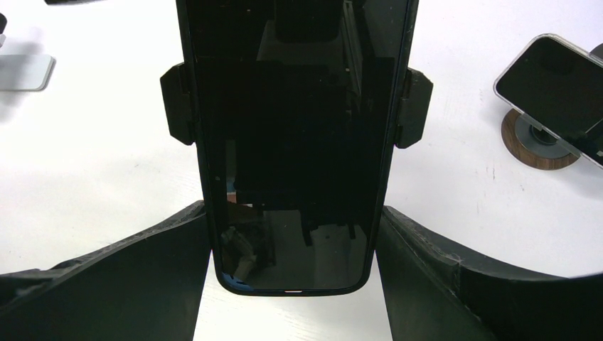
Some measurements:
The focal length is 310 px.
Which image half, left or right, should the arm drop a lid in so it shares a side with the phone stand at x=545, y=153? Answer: right
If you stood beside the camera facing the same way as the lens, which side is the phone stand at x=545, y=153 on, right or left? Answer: right
